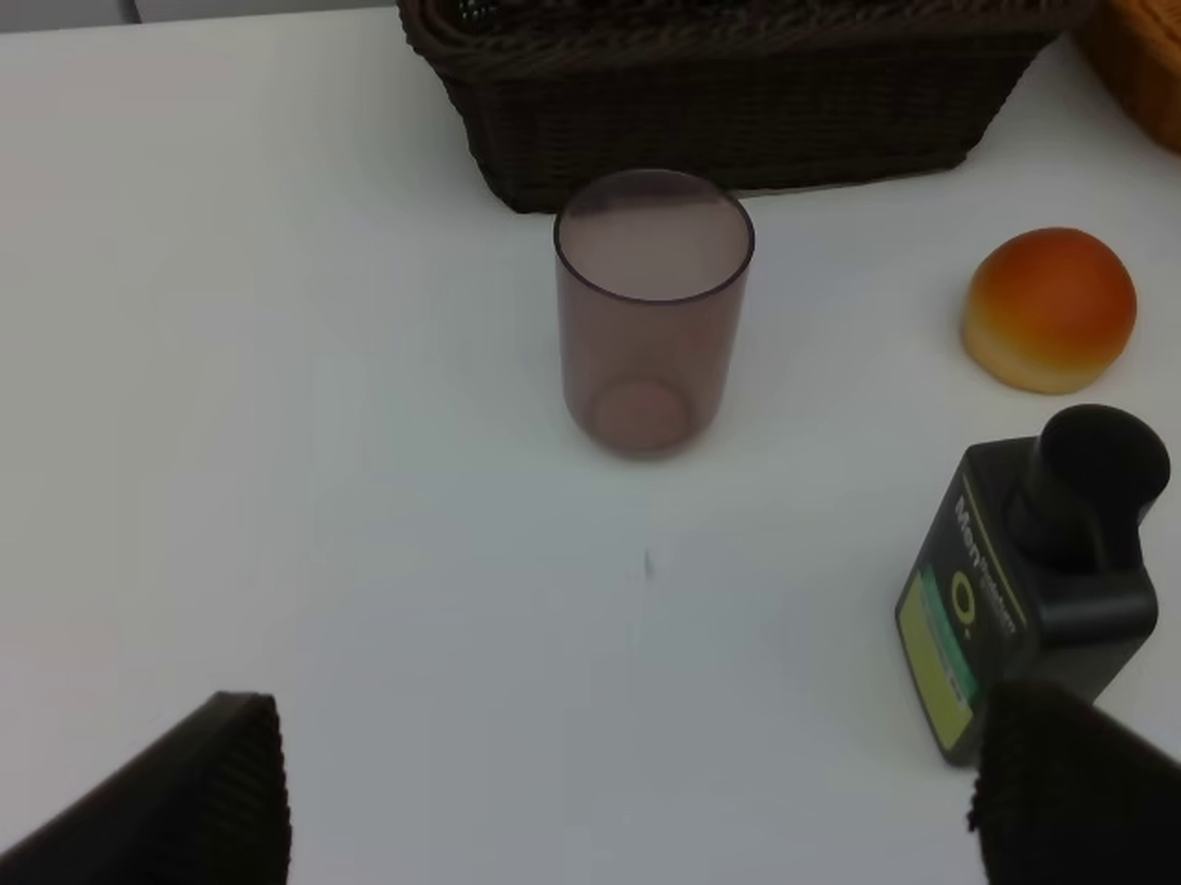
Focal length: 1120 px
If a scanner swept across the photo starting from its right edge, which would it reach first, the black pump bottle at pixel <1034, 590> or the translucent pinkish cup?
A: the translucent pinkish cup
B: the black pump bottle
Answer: B
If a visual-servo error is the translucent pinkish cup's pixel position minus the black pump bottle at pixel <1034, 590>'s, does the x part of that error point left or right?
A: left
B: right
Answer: A
